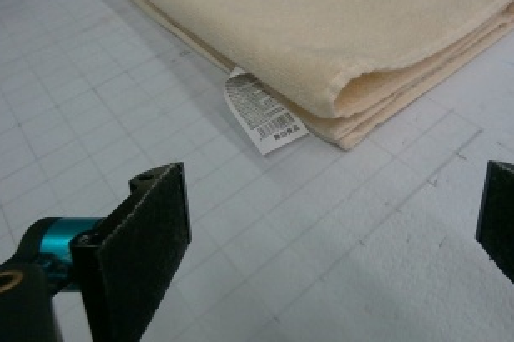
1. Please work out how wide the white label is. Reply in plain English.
Around 25 millimetres across.
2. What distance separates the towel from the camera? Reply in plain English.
Somewhere near 217 millimetres.
